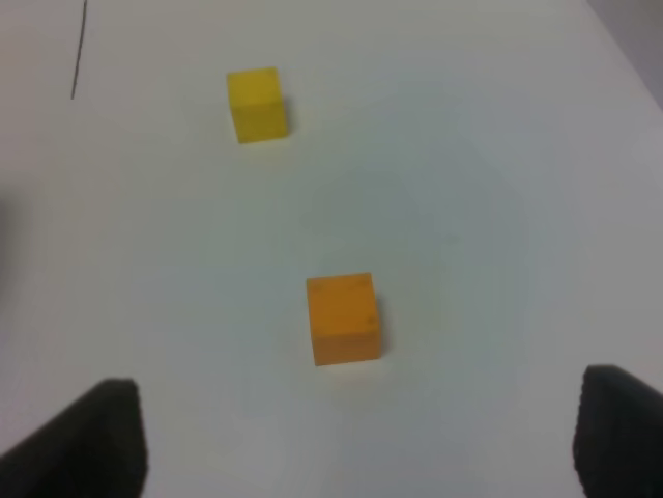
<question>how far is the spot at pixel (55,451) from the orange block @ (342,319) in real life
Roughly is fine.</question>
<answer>~11 inches</answer>
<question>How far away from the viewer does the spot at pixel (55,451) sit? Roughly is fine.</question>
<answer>~4 inches</answer>
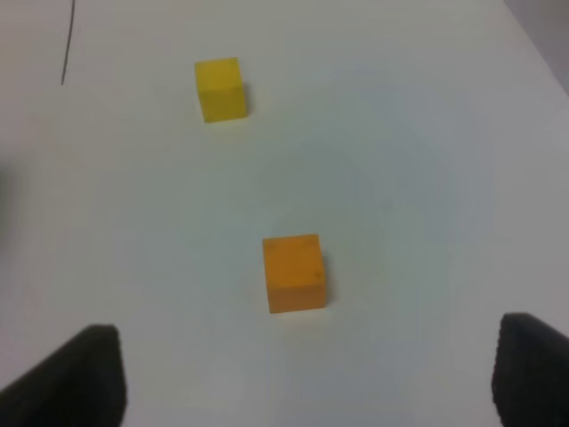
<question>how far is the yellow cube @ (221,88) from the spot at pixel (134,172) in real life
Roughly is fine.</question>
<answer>~4 inches</answer>
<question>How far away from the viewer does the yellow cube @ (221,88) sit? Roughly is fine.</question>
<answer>~18 inches</answer>
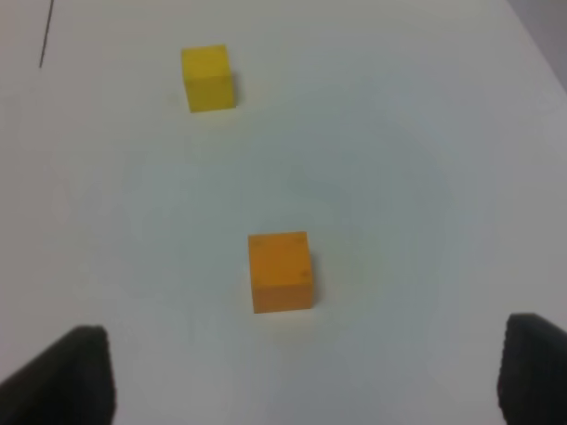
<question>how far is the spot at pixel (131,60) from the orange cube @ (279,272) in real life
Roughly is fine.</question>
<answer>~11 inches</answer>
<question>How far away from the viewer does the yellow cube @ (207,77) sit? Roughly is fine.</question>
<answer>~18 inches</answer>
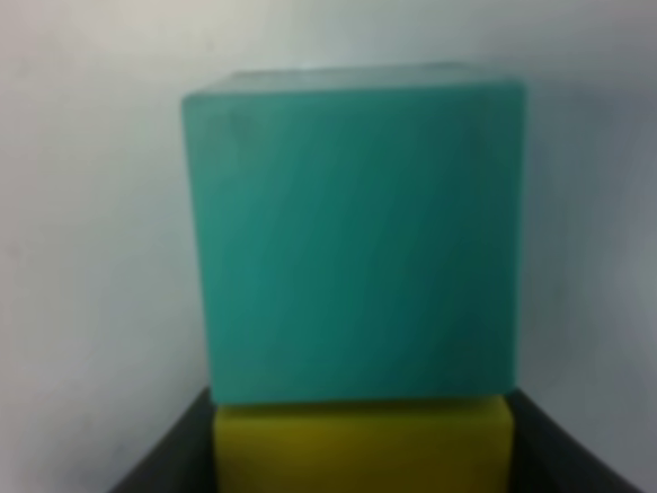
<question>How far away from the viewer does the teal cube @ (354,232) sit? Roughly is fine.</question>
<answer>~4 inches</answer>
